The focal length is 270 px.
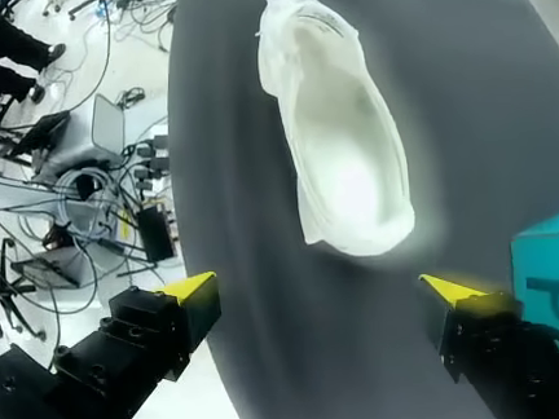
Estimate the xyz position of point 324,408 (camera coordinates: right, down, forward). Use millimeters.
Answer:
(40, 230, 251)

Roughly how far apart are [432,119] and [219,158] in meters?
0.24

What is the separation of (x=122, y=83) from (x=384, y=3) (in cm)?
135.1

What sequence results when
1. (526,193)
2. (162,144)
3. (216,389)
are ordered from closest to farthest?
1. (526,193)
2. (162,144)
3. (216,389)

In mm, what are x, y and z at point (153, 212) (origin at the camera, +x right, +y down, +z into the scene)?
(-467, 21, 936)

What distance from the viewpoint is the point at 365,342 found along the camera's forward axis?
0.25 meters

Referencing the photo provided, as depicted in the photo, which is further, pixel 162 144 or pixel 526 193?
pixel 162 144

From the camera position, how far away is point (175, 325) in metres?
0.08

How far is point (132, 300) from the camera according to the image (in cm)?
7.6

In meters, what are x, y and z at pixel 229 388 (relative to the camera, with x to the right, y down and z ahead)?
(-0.065, 0.206, 0.263)

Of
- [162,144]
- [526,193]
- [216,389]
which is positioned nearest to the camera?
[526,193]

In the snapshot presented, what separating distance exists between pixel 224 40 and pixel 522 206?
43.4cm

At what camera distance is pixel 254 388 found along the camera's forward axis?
26.0cm

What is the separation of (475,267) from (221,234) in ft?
0.91

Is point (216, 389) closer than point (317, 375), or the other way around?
point (317, 375)

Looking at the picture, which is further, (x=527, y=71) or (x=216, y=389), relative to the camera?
(x=216, y=389)

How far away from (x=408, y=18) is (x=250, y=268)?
0.37 m

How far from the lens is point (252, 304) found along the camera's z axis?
265 mm

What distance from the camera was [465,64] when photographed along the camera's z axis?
0.858ft

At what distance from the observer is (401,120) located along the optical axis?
26.4 centimetres

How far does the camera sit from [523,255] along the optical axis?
0.22m

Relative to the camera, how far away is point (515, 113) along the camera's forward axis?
25.0 cm

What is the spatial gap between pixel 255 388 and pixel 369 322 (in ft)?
0.48
